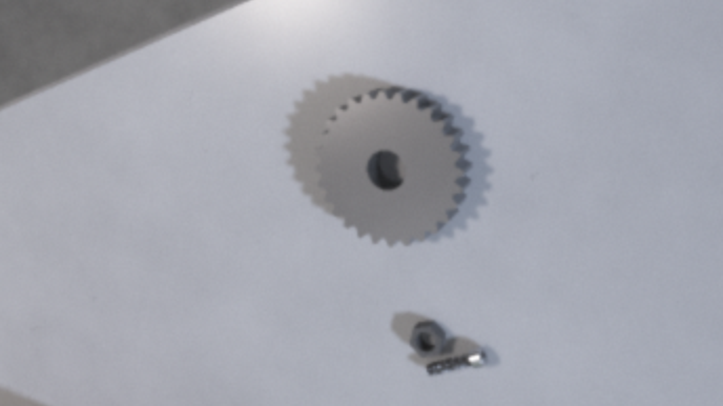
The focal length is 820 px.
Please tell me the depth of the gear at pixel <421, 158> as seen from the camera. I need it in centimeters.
23.4 centimeters.
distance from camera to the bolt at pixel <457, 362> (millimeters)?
253 millimeters.
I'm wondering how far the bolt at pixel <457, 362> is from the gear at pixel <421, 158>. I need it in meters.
0.065 meters.
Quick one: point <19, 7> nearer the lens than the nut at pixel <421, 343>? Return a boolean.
False
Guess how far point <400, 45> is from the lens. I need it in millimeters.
237 millimeters.
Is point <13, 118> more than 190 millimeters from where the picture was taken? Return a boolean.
True
